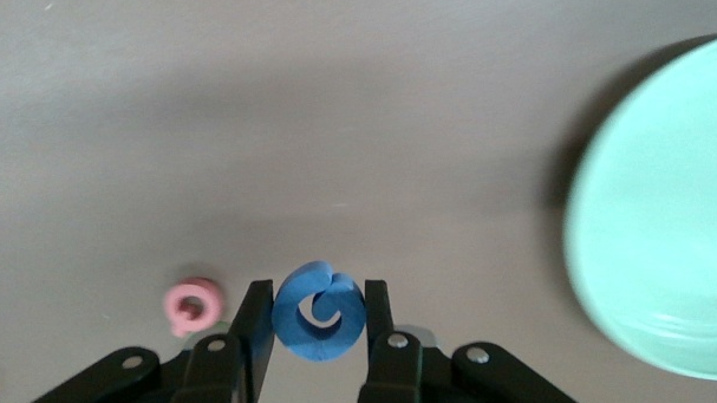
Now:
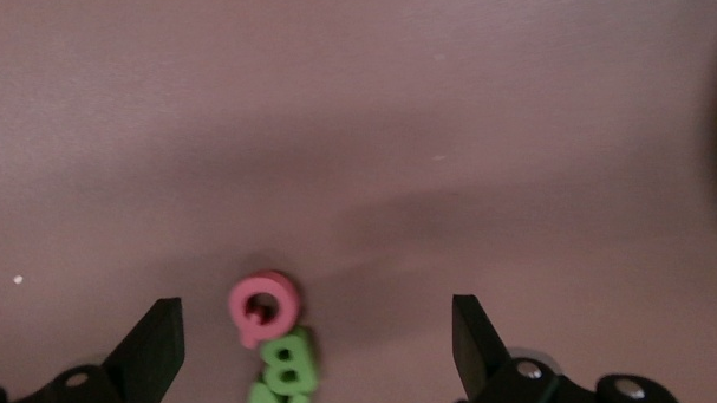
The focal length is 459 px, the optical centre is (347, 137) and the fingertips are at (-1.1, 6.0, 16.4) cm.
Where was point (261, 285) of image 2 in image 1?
[189, 290]
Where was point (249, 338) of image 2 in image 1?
[180, 330]
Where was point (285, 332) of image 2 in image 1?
[210, 326]
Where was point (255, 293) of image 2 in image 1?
[185, 296]
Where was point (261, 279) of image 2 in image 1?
[189, 285]
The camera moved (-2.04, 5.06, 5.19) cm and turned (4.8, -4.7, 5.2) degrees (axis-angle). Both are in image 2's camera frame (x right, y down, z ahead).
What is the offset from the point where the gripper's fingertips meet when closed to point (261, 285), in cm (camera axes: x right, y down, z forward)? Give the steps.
Match in image 1: (189, 290)
Lens distortion: small
With the camera's turn undone = (189, 290) rotated by (-4.8, 4.7, -5.2) degrees = (242, 342)
Shift in y = 342 - 285 = 57 px
Pixels from centre = 342 - 137 = 205 px
Depth = (focal length * move down - pixels from centre * move ahead) / shift = (459 * 5.06 - 205 * 5.19) / 57 = (2322.54 - 1063.95) / 57 = 1258.59 / 57 = 22.1 cm
Right of the camera = (x - centre x) * depth / focal length = (261 - 347) * 22.1 / 459 = -4.1 cm
Down from the camera = (y - centre y) * depth / focal length = (285 - 137) * 22.1 / 459 = 7.1 cm
From the fingertips = (right, down, depth) - fingertips = (-4.1, 7.1, 22.1) - (-1.1, 6.0, 16.4) = (-3.0, 1.1, 5.7) cm
Between the fingers? no
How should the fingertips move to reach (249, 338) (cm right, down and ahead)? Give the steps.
Match in image 1: (180, 330)
Lens distortion: small
With the camera's turn undone = (180, 330) rotated by (-4.8, 4.7, -5.2) degrees = (236, 385)
Shift in y = 385 - 338 = 47 px
Pixels from centre = 385 - 137 = 248 px
Depth = (focal length * move down - pixels from centre * move ahead) / shift = (459 * 5.06 - 248 * 5.19) / 47 = (2322.54 - 1287.12) / 47 = 1035.42 / 47 = 22.0 cm
Right of the camera = (x - centre x) * depth / focal length = (249 - 347) * 22.0 / 459 = -4.7 cm
Down from the camera = (y - centre y) * depth / focal length = (338 - 137) * 22.0 / 459 = 9.6 cm
From the fingertips = (right, down, depth) - fingertips = (-4.7, 9.6, 22.0) - (-1.1, 6.0, 16.4) = (-3.6, 3.6, 5.6) cm
Between the fingers? no
